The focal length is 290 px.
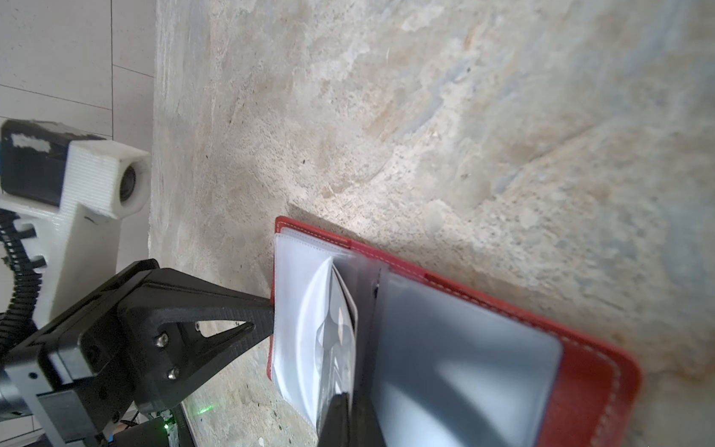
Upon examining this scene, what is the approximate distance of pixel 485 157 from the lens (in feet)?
0.313

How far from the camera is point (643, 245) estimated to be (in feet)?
0.228

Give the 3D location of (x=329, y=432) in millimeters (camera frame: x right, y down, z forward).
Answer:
(-7, 51, 71)

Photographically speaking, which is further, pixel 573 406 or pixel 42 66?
pixel 42 66

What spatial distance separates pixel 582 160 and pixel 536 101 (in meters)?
0.020

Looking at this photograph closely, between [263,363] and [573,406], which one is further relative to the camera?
[263,363]

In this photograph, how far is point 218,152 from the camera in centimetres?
25.8

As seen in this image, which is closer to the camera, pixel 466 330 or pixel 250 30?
pixel 466 330

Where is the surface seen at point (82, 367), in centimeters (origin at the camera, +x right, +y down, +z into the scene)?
(-12.1, 5.9, 11.8)

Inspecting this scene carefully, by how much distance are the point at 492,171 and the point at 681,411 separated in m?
0.069

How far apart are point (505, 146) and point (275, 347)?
0.156 metres

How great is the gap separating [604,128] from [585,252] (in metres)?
0.029

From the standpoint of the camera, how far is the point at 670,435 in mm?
64

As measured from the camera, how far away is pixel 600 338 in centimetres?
7.4

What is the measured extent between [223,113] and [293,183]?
122 millimetres

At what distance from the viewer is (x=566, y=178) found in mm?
80

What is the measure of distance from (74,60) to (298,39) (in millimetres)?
466

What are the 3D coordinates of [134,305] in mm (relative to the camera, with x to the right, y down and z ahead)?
(-114, 39, 141)

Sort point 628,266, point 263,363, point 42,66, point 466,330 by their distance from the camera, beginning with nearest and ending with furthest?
point 628,266
point 466,330
point 263,363
point 42,66

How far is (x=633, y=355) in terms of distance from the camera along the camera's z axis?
69 mm

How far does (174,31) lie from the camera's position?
34.7cm

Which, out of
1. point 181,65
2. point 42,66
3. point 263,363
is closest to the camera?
point 263,363

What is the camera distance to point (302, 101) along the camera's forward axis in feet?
0.549
